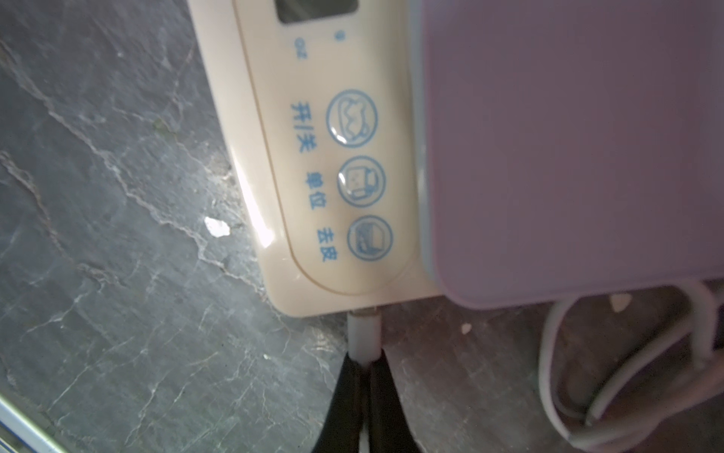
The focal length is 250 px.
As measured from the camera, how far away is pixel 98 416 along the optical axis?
10.9 cm

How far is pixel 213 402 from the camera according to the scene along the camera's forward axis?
0.109 m

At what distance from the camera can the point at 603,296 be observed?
0.334 ft

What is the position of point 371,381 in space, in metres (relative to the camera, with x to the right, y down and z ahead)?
(0.004, 0.045, 0.077)

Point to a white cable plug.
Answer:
(364, 333)

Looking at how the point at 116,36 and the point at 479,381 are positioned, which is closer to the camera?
the point at 116,36

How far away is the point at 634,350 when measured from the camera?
10.9 cm

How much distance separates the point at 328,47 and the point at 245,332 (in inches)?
3.80

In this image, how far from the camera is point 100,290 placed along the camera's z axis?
0.307 ft

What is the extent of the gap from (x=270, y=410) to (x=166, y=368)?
0.046m

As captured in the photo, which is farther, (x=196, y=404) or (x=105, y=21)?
(x=196, y=404)

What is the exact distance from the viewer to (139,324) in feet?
0.321

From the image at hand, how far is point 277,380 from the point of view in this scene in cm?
10.7

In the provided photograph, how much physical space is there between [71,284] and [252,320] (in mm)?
66

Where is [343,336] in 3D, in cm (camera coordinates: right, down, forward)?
(-0.5, 4.3, 10.3)

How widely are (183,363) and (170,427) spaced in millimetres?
34

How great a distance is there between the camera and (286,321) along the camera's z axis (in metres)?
0.100

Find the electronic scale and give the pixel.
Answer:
[344, 164]
